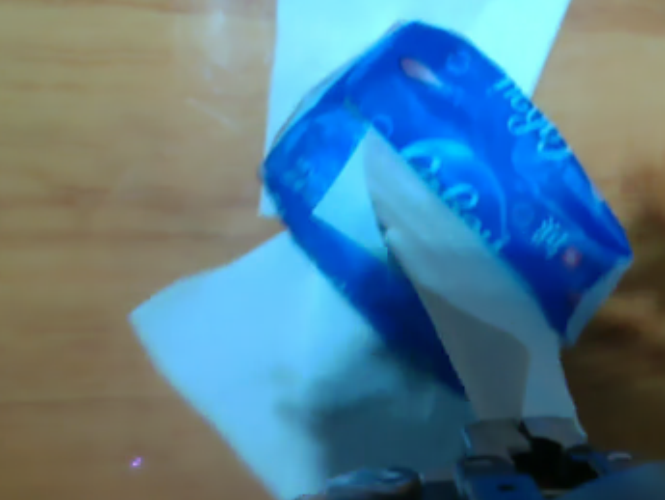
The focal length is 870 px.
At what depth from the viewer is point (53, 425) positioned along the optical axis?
0.427 m

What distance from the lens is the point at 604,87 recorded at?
38.9cm

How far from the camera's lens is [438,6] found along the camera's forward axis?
38.6 cm

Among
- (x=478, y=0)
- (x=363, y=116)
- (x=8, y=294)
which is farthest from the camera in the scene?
(x=8, y=294)

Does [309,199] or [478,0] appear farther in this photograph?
[478,0]

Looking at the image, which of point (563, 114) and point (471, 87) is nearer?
point (471, 87)

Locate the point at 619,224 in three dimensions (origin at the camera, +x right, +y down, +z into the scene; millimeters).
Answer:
(121, -11, 363)

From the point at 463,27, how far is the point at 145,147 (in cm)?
15.4

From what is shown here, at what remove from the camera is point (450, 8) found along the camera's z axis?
0.386 m

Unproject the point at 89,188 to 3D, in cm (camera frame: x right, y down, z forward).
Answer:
(-11.1, -2.8, 40.7)

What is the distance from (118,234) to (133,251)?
1.1cm

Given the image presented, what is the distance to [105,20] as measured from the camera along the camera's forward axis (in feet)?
1.293

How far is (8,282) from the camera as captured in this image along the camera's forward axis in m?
0.416

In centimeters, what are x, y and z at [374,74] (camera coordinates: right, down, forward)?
(1.7, -7.0, 34.9)

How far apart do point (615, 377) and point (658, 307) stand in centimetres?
3.8

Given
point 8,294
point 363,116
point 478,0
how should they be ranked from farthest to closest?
point 8,294, point 478,0, point 363,116

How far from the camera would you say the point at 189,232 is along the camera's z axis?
16.08 inches

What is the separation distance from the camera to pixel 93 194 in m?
0.407

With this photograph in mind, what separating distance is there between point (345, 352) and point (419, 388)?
39 millimetres

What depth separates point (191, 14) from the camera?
15.43 inches

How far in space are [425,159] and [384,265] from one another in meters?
0.047

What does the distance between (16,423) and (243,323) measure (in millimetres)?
121
